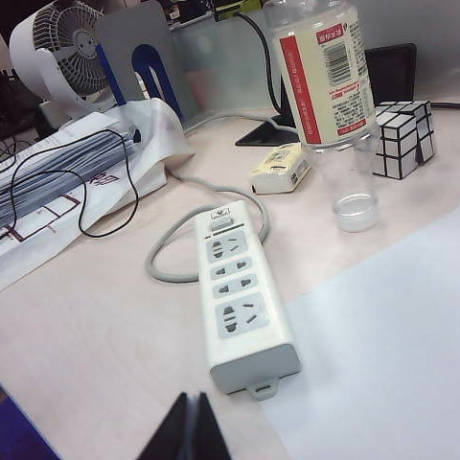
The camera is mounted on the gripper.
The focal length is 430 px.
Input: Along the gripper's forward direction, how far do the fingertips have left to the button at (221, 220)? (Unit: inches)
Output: 11.3 inches
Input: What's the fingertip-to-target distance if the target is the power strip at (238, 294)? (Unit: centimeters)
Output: 21.7 centimeters
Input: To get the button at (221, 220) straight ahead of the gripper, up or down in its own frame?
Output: down
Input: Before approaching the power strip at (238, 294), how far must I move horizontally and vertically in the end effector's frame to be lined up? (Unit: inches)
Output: right 0.4 inches; down 4.8 inches
